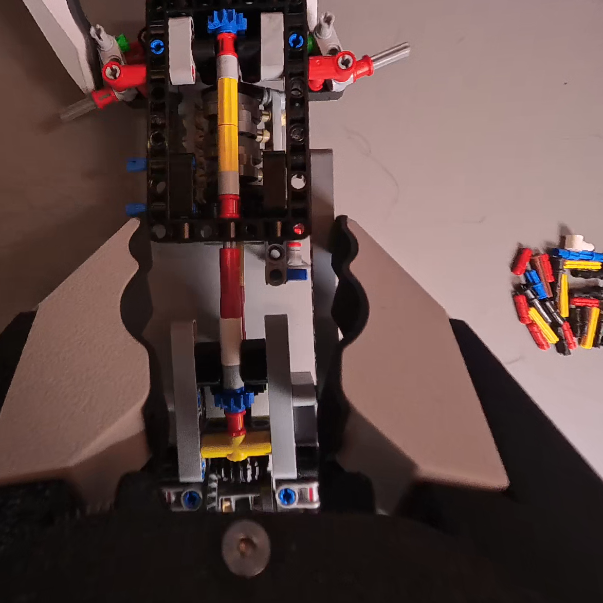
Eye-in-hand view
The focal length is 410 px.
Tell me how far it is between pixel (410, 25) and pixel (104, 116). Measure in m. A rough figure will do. 0.17 m.
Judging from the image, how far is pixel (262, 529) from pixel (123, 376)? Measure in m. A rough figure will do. 0.04 m.
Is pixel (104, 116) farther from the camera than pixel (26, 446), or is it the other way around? Pixel (104, 116).
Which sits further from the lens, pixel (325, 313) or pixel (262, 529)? Pixel (325, 313).
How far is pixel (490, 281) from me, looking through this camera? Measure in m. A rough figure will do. 0.24 m.
